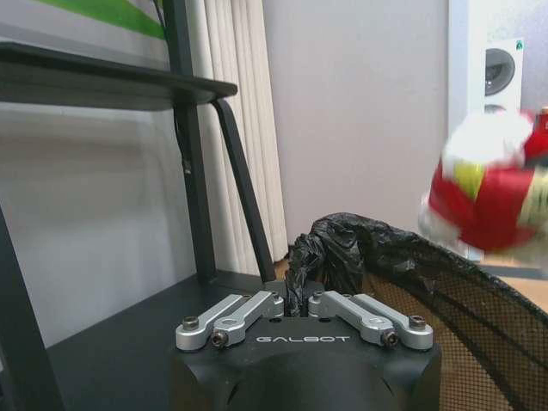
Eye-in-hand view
(1) How far back from the lens is the spot at (398, 59) (cm)? Round it. Don't use digits.
Solution: One hundred five centimetres.
(2) Order the spot at (175, 148) and the black bag liner at pixel (318, 258) by distance to the camera: which is closest?
Solution: The black bag liner at pixel (318, 258).
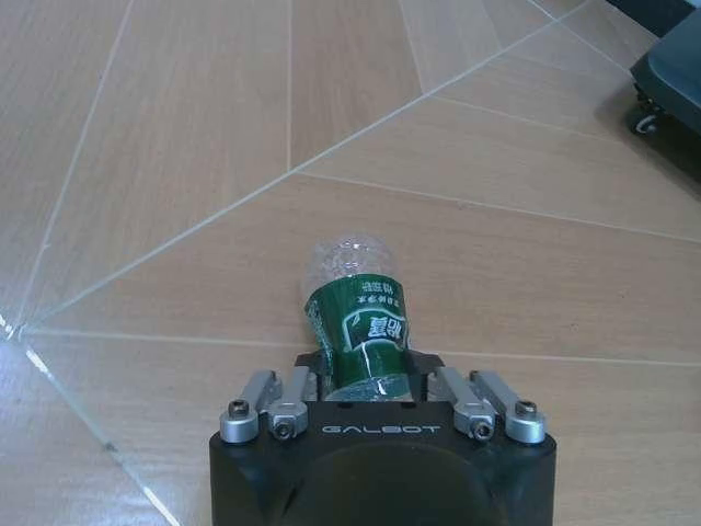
(3) How far back from the lens is the spot at (70, 468) (cm)? Round it. Don't use digits.
Solution: Nineteen centimetres.
